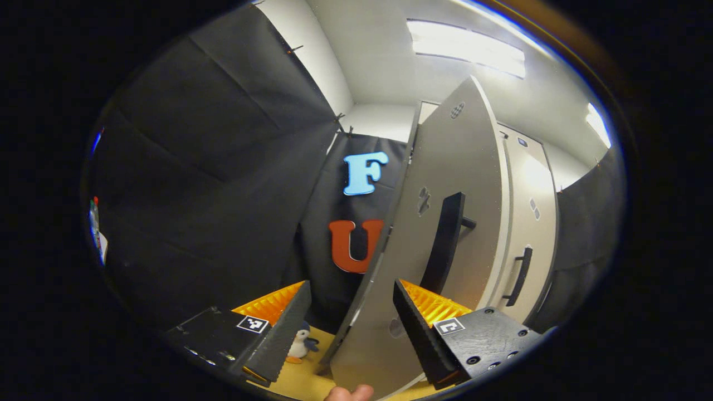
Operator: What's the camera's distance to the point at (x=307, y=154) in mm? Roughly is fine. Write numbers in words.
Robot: nine hundred four millimetres
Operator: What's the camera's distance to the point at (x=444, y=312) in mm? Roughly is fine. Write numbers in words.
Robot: eighty-two millimetres
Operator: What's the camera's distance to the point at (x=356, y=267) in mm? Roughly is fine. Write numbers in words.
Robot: eight hundred thirty-eight millimetres
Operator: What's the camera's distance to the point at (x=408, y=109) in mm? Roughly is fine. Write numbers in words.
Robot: one thousand seven hundred ninety-three millimetres
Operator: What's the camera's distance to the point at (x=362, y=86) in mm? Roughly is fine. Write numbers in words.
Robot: one thousand six hundred fifty millimetres
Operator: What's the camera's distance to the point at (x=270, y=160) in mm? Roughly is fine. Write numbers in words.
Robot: six hundred seventy-one millimetres
